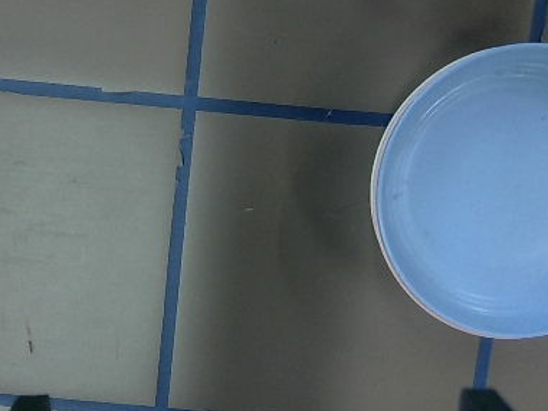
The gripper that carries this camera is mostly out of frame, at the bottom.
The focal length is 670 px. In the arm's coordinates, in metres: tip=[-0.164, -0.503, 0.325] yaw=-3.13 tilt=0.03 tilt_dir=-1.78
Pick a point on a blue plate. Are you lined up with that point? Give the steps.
Blue plate: at (514, 176)
Spot straight below the gripper: (217, 207)
Gap right in the picture: about 0.217 m
Gap up in the picture: about 0.019 m
Picture right, in the arm's axes = (cos(yaw), sin(yaw)) = (cos(-3.13), sin(-3.13)) = (-1.000, -0.012)
Picture up, in the arm's axes = (-sin(yaw), cos(yaw)) = (0.012, -1.000)
Move = gap right * picture right + gap up * picture up = 0.217 * (-1.000, -0.012) + 0.019 * (0.012, -1.000) = (-0.217, -0.022) m
Goal = tip + move = (-0.164, -0.503) + (-0.217, -0.022) = (-0.381, -0.525) m
Length of the move = sqrt((-0.217)^2 + (-0.022)^2) = 0.218 m
Lined up (within 0.02 m)? 0.218 >= 0.02, so no
